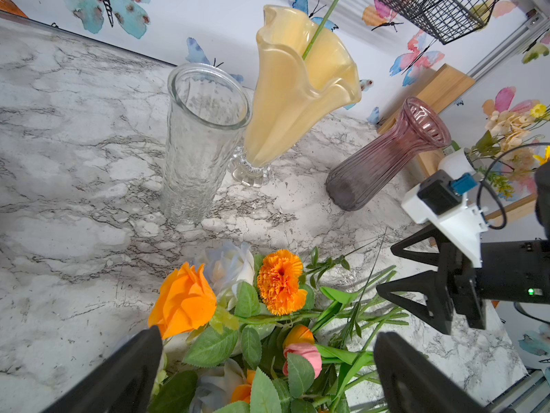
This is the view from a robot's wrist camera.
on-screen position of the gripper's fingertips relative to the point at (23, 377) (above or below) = Above.
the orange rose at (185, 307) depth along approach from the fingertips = 9 centimetres.
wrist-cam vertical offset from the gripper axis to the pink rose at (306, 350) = 14 centimetres down.
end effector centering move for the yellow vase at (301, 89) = 4 centimetres to the right, 8 centimetres up.
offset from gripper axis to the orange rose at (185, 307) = 7 centimetres to the left, 8 centimetres down.
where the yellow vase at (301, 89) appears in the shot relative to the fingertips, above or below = Above.
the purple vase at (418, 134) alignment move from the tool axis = 23 centimetres to the right, 3 centimetres up.
